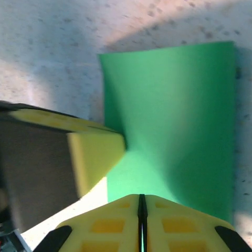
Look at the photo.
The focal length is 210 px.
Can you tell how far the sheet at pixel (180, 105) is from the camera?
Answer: Its depth is about 9.7 centimeters.
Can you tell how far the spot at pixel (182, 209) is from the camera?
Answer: Its depth is about 7.1 centimeters.
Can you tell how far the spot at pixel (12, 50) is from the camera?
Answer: Its depth is about 22.7 centimeters.
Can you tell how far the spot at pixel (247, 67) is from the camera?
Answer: Its depth is about 7.8 centimeters.
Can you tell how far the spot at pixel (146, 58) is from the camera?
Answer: Its depth is about 10.7 centimeters.
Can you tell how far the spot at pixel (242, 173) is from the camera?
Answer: Its depth is about 8.6 centimeters.
